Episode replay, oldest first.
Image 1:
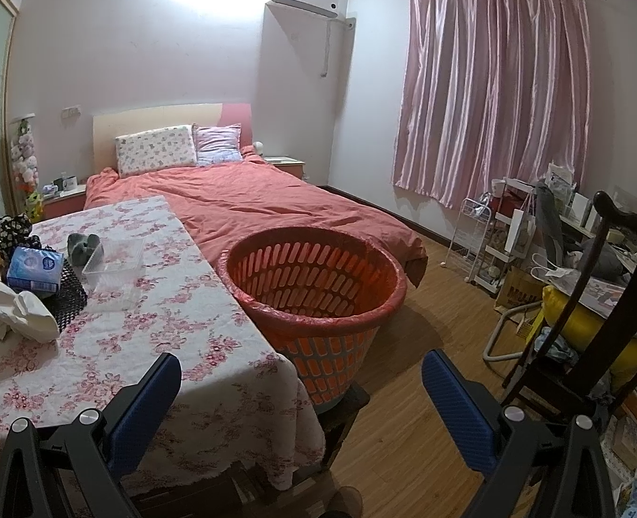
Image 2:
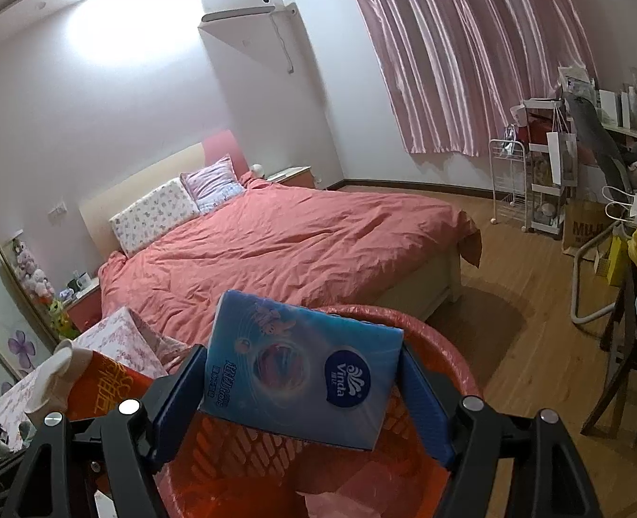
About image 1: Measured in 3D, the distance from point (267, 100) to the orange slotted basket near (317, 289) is 2.67 m.
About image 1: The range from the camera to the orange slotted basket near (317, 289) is 0.57 m.
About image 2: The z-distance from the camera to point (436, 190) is 2.43 m.
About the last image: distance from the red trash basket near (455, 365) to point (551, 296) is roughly 1.27 m
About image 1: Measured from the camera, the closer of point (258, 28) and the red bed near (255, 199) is the red bed near (255, 199).
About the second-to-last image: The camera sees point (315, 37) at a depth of 2.55 m.
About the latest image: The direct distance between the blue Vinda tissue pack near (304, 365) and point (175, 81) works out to 2.74 m.
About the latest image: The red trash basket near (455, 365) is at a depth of 0.19 m.
